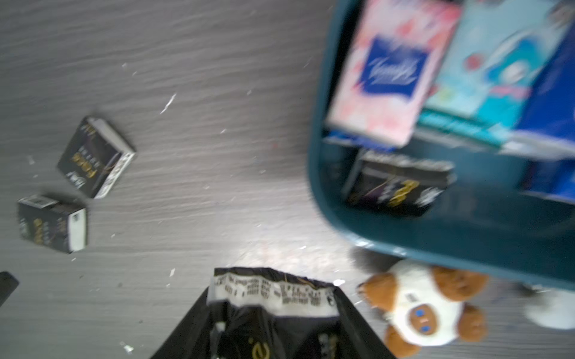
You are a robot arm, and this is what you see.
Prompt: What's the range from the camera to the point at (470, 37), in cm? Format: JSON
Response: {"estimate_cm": 10.7}

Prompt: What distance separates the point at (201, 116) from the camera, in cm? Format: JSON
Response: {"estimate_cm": 19.8}

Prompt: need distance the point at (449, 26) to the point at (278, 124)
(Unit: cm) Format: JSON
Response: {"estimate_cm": 12.6}

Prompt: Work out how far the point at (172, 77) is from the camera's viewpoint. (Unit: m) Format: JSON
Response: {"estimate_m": 0.196}

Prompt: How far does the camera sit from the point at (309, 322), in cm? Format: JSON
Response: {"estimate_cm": 6.7}

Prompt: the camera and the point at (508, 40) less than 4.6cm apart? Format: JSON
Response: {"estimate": false}

